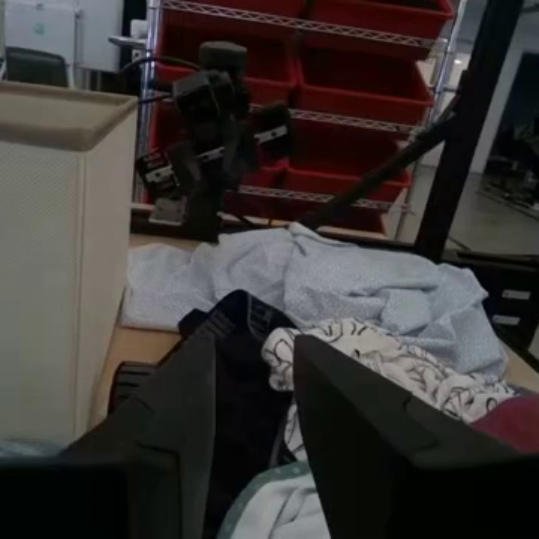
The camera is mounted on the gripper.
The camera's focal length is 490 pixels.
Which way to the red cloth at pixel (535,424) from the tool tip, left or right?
Going by the photo, right.
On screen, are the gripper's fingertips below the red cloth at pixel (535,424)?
No.
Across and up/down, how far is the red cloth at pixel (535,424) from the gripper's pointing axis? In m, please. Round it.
To center the red cloth at pixel (535,424) on the tool axis, the gripper moves 0.17 m to the right and 0.12 m down.
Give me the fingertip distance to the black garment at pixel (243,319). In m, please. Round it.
Close to 0.32 m.
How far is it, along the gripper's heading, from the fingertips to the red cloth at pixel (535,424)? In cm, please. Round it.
That'd be 13 cm.
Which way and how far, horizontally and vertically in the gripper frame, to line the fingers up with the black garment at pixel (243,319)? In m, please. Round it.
Move the gripper 0.01 m to the right and 0.13 m down.
